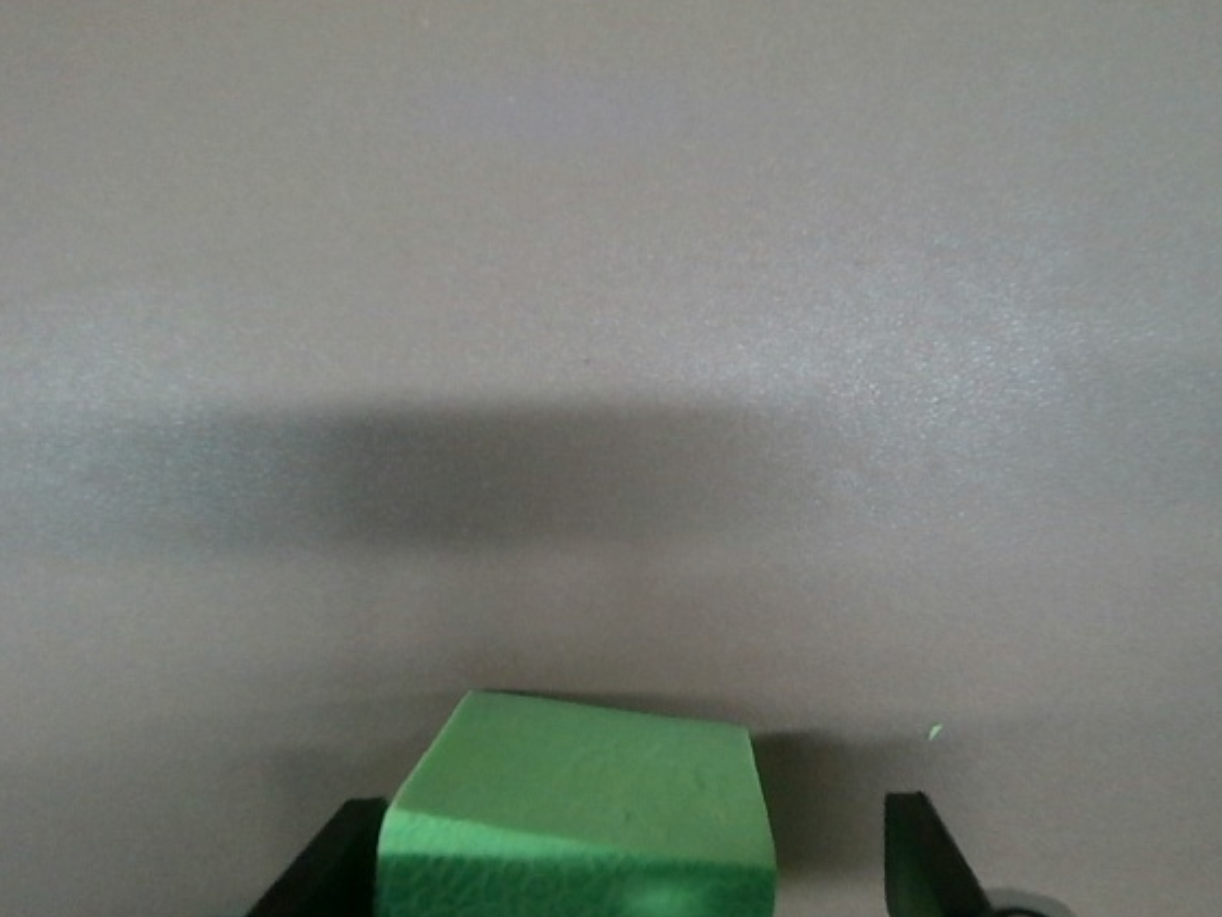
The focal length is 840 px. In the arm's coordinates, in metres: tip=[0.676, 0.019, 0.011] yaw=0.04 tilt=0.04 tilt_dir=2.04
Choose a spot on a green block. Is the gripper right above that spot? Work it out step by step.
Green block: pixel (578, 876)
Spot straight below the gripper: (639, 805)
Error right in the picture ≈ -0.006 m
Error up in the picture ≈ 0.007 m (measured parallel to the ground, though from here the point appears below the landing spot)
Picture right, in the arm's axes = (cos(yaw), sin(yaw)) = (cos(0.04), sin(0.04)) = (0.999, 0.040)
Picture up, in the arm's axes = (-sin(yaw), cos(yaw)) = (-0.040, 0.999)
Move = error right × picture right + error up × picture up = -0.006 × (0.999, 0.040) + 0.007 × (-0.040, 0.999) = (-0.006, 0.007) m
Goal = tip + move = (0.676, 0.019) + (-0.006, 0.007) = (0.670, 0.026) m
Distance to move = √((-0.006)² + 0.007²) = 0.009 m
Lined up (within 0.02 m)? 0.009 < 0.02, so yes
